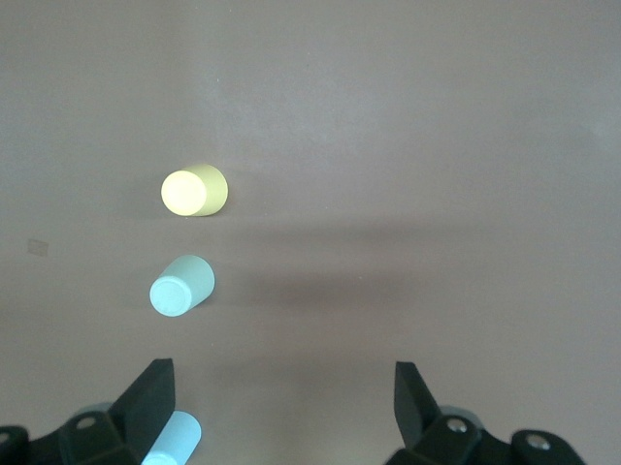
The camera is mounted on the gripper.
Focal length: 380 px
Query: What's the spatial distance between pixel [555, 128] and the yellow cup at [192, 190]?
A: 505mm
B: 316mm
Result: A
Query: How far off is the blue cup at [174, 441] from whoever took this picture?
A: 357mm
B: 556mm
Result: B
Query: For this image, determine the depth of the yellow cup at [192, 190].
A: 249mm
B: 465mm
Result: B
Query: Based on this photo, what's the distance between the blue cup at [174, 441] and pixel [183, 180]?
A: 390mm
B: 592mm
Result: A
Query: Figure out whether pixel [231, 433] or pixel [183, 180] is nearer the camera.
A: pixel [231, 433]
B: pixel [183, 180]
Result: B
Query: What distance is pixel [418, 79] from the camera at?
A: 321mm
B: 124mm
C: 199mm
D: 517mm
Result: D
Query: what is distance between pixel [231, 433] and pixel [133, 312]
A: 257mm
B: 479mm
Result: A
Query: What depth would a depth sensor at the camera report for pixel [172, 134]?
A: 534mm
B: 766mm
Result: A
